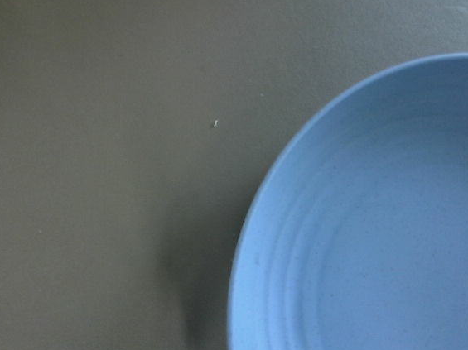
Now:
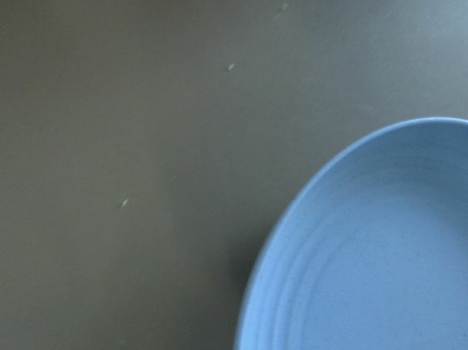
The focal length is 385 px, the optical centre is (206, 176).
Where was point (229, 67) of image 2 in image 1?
out of view
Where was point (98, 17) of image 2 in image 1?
out of view
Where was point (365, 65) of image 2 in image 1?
out of view
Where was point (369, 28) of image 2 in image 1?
out of view
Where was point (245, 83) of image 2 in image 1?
out of view
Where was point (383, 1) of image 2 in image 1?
out of view
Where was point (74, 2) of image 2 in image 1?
out of view
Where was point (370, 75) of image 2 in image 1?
out of view
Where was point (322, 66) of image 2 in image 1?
out of view
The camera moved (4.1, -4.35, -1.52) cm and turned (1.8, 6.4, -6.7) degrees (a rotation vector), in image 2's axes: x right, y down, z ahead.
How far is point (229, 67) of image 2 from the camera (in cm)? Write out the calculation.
Match in image 1: out of view, so can't triangulate
Estimated depth: about 22.6 cm
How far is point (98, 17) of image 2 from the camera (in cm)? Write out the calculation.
Match in image 1: out of view, so can't triangulate
Estimated depth: about 21.3 cm
